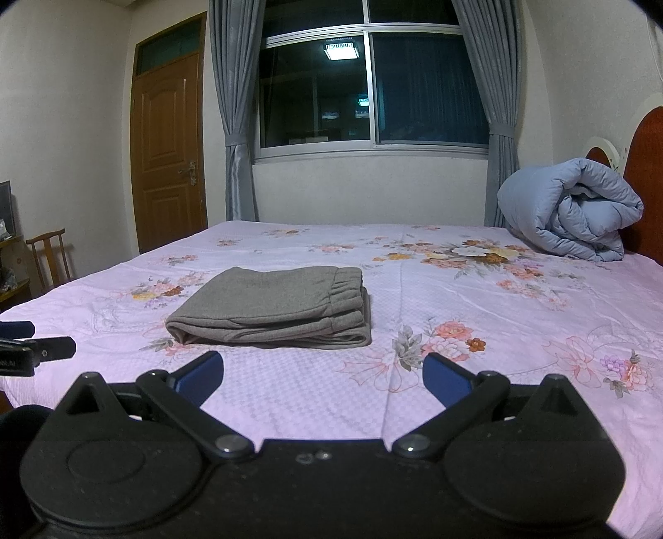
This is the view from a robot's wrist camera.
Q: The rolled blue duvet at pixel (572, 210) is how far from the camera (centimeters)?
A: 72.8
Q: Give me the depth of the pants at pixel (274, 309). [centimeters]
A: 42.8
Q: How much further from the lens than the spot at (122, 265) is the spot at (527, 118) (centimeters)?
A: 54.0
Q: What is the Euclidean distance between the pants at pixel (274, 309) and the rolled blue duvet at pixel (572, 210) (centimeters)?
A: 94.6
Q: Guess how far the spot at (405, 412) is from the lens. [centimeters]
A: 27.6
